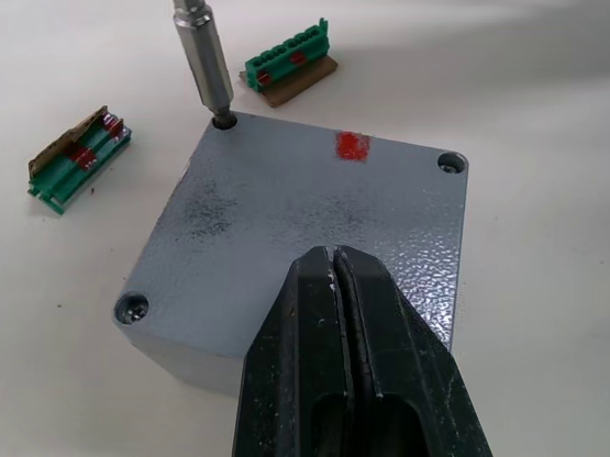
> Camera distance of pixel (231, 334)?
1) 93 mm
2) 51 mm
1)
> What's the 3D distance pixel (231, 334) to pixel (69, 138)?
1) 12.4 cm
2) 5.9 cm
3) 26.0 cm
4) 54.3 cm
1)
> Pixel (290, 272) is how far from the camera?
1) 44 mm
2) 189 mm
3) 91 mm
3)
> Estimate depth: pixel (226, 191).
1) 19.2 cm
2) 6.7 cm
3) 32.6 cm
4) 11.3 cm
4)
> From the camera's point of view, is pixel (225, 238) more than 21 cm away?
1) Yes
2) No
2)
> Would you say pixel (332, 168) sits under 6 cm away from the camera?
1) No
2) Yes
1)
